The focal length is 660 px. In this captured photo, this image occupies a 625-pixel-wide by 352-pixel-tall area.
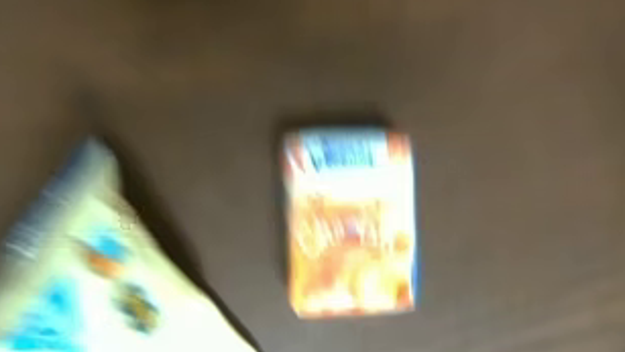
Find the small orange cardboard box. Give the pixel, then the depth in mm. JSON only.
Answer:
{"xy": [349, 222], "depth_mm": 268}

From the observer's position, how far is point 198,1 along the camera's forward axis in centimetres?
29.2

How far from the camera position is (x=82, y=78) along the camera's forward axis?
0.284 metres

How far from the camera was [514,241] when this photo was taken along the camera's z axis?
30.1 cm

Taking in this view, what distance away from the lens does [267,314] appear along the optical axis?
0.287 metres

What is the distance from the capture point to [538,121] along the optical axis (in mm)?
305

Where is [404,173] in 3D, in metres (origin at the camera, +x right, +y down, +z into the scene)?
(0.037, -0.001, 0.269)

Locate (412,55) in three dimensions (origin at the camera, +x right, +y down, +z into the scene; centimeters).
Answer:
(4.6, -5.5, 30.1)

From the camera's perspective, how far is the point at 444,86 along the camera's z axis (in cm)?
30.2

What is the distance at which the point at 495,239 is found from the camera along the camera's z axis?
300mm

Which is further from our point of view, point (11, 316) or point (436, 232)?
point (436, 232)

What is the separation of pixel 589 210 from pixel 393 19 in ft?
0.412

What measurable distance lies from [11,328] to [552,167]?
23.7 centimetres

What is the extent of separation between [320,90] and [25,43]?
13.1 cm

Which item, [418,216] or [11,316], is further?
[418,216]

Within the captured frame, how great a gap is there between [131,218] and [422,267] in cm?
12.7

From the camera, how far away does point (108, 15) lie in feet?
0.943
